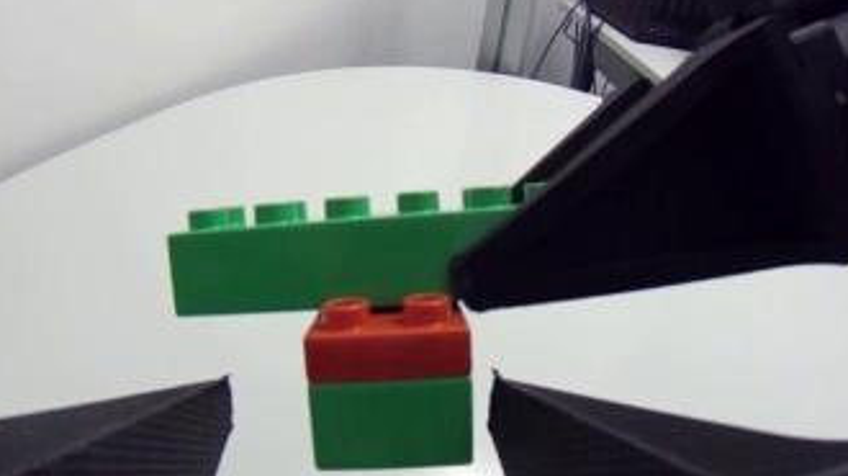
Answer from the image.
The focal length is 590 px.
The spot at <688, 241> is twenty-four centimetres above the work surface.
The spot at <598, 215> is twenty-four centimetres above the work surface.
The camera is thirty centimetres above the work surface.
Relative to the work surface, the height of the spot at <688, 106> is twenty-six centimetres.
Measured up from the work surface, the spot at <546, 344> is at zero centimetres.
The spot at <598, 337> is zero centimetres above the work surface.
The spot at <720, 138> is twenty-six centimetres above the work surface.
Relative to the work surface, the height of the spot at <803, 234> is twenty-five centimetres.
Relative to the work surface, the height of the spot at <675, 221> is twenty-four centimetres.
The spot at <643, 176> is twenty-five centimetres above the work surface.
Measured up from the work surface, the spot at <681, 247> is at twenty-four centimetres.
